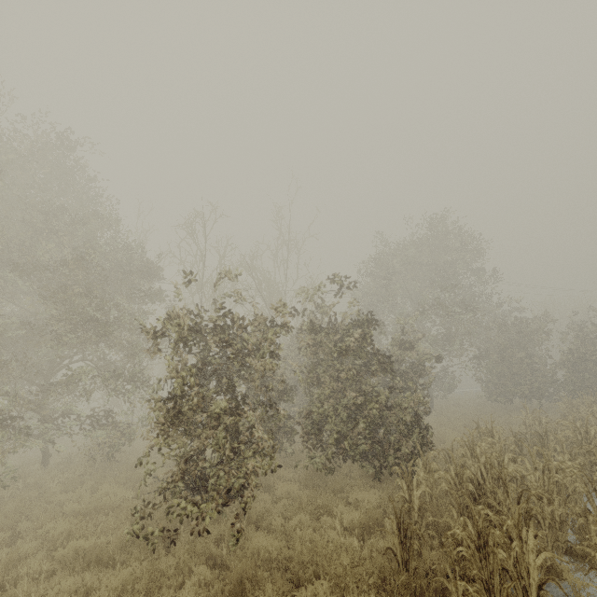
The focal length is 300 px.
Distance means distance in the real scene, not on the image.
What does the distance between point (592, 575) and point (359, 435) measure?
18.9ft

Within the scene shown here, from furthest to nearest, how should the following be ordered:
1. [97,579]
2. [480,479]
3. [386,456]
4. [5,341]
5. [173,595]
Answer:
[5,341]
[386,456]
[480,479]
[97,579]
[173,595]

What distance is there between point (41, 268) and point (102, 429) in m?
6.63

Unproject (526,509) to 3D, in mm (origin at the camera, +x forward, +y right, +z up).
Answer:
(4910, 3752, -3475)

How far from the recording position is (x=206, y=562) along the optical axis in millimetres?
5844

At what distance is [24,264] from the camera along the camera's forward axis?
1052 cm

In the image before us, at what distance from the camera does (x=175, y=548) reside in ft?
18.9

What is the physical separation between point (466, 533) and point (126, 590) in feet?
18.4

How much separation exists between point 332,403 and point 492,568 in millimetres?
4960

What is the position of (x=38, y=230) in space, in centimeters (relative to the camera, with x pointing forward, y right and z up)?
(1272, -1107, 288)

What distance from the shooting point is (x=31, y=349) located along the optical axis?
12.8m

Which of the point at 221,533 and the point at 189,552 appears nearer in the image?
the point at 189,552

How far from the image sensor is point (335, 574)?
5078 mm

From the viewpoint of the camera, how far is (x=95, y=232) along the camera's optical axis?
1363cm

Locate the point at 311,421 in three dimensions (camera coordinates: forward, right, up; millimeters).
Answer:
(9453, 399, -3885)

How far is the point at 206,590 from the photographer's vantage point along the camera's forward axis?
5152 millimetres

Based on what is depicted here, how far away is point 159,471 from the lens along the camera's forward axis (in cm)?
1046

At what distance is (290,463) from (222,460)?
6.40m

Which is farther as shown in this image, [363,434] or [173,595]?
[363,434]

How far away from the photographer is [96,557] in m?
5.77

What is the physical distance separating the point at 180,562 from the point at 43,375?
459 inches

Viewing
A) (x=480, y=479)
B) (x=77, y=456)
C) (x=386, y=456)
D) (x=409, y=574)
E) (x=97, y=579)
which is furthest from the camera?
(x=77, y=456)

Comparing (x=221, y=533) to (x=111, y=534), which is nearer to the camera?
(x=221, y=533)
